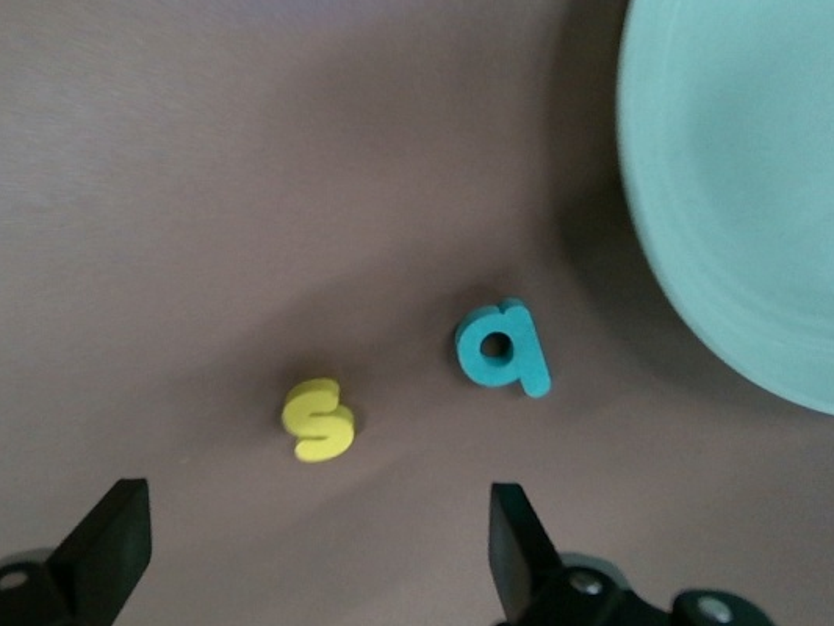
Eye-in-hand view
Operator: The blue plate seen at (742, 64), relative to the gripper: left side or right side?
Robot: Right
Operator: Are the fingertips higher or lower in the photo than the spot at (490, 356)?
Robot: Lower
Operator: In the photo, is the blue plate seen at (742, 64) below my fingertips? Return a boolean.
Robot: False
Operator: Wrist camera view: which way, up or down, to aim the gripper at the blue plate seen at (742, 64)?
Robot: Up
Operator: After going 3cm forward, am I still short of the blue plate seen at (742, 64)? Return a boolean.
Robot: False
